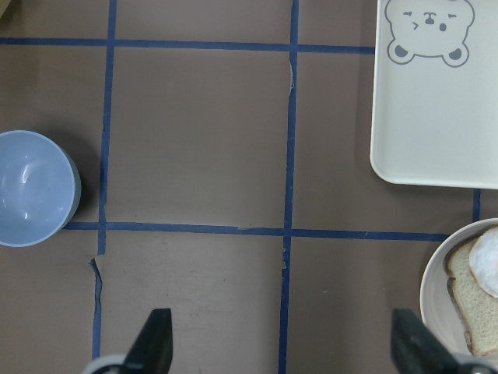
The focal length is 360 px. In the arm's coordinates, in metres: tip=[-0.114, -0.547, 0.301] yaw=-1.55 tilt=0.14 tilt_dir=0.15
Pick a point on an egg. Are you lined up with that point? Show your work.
Egg: pixel (483, 257)
Spot straight below the gripper: (265, 240)
Offset right in the picture ≈ 0.265 m
Offset up in the picture ≈ -0.021 m
Picture right, in the arm's axes = (cos(yaw), sin(yaw)) = (cos(-1.55), sin(-1.55)) = (0.021, -1.000)
Picture up, in the arm's axes = (-sin(yaw), cos(yaw)) = (1.000, 0.021)
Move = offset right × picture right + offset up × picture up = 0.265 × (0.021, -1.000) + (-0.021) × (1.000, 0.021) = (-0.015, -0.265) m
Goal = tip + move = (-0.114, -0.547) + (-0.015, -0.265) = (-0.129, -0.812) m
Length of the move = √((-0.015)² + (-0.265)²) = 0.265 m
Lined up (within 0.02 m)? 0.265 ≥ 0.02, so no
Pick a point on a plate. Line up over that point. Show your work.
Plate: pixel (440, 317)
Spot straight below the gripper: (265, 240)
Offset right in the picture ≈ 0.219 m
Offset up in the picture ≈ -0.099 m
Picture right, in the arm's axes = (cos(yaw), sin(yaw)) = (cos(-1.55), sin(-1.55)) = (0.021, -1.000)
Picture up, in the arm's axes = (-sin(yaw), cos(yaw)) = (1.000, 0.021)
Move = offset right × picture right + offset up × picture up = 0.219 × (0.021, -1.000) + (-0.099) × (1.000, 0.021) = (-0.094, -0.221) m
Goal = tip + move = (-0.114, -0.547) + (-0.094, -0.221) = (-0.208, -0.768) m
Length of the move = √((-0.094)² + (-0.221)²) = 0.240 m
Lined up before moving (within 0.02 m)? 0.240 ≥ 0.02, so no
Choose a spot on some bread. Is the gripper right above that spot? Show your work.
Bread: pixel (476, 307)
Spot straight below the gripper: (265, 240)
Offset right in the picture ≈ 0.259 m
Offset up in the picture ≈ -0.083 m
Picture right, in the arm's axes = (cos(yaw), sin(yaw)) = (cos(-1.55), sin(-1.55)) = (0.021, -1.000)
Picture up, in the arm's axes = (-sin(yaw), cos(yaw)) = (1.000, 0.021)
Move = offset right × picture right + offset up × picture up = 0.259 × (0.021, -1.000) + (-0.083) × (1.000, 0.021) = (-0.078, -0.261) m
Goal = tip + move = (-0.114, -0.547) + (-0.078, -0.261) = (-0.192, -0.808) m
Length of the move = √((-0.078)² + (-0.261)²) = 0.272 m
Lined up (within 0.02 m)? 0.272 ≥ 0.02, so no
